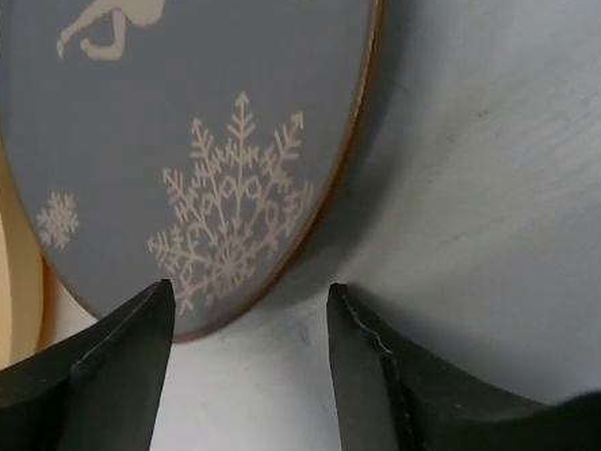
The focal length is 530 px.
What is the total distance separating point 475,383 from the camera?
0.082 meters

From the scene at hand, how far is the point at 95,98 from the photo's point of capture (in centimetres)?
21.1

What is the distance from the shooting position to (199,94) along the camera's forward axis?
168 mm

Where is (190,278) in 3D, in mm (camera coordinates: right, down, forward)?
(-37, 18, 174)

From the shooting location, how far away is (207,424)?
0.661 feet

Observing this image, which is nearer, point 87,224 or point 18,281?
point 87,224

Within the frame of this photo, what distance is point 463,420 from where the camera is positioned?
51mm

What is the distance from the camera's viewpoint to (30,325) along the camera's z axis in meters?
0.266

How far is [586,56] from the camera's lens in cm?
10.4

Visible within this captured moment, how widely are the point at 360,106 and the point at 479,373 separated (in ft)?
0.224

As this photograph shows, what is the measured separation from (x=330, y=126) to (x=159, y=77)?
82 mm

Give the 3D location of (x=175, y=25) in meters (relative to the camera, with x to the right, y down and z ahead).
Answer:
(-0.041, -0.066, 0.173)

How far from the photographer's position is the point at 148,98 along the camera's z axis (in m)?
0.187

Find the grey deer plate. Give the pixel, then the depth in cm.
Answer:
(192,83), 17.0 cm

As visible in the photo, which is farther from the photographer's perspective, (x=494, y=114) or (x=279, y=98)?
(x=279, y=98)

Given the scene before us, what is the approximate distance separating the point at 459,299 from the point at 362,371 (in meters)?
0.043

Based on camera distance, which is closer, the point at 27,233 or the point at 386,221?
the point at 386,221
